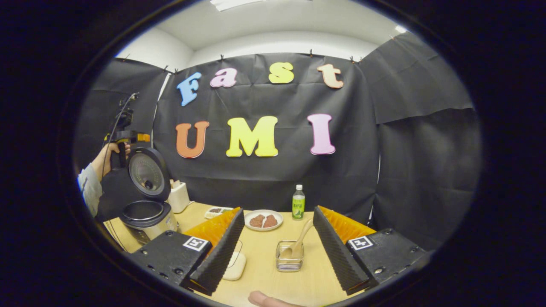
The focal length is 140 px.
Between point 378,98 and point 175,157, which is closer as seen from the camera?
point 378,98

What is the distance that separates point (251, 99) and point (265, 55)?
21.04 inches

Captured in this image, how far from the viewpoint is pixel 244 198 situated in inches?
35.95

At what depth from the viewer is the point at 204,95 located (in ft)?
3.063

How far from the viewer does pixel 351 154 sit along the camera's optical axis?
2.794 ft

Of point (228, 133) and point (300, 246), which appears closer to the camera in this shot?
point (300, 246)

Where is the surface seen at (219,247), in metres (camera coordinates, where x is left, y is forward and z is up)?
(0.037, 0.066, -0.069)

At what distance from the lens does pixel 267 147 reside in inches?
36.31

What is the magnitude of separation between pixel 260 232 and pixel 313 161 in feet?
1.941

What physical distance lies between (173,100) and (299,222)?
1.470 metres

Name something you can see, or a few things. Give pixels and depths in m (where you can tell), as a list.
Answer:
- white dish (235, 265)
- rice cooker (147, 217)
- small clear holder (290, 258)
- wooden spoon (300, 238)
- white toaster (178, 196): 0.632 m
- green bottle (298, 202): 0.648 m

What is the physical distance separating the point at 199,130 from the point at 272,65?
32.90 inches

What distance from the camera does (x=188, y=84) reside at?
3.029 ft

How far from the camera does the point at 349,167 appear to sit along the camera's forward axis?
2.798 feet

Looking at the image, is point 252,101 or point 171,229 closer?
point 171,229

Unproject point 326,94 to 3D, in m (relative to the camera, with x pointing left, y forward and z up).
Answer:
(-0.382, 0.883, 0.519)

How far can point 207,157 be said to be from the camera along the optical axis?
3.024 ft

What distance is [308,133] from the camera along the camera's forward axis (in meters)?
0.894
